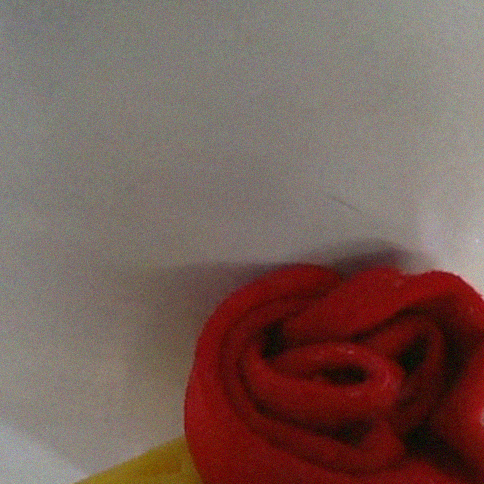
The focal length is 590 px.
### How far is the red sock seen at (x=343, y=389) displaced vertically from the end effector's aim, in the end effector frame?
Up: 26 millimeters

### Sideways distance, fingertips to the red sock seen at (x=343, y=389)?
Right: 6 millimeters

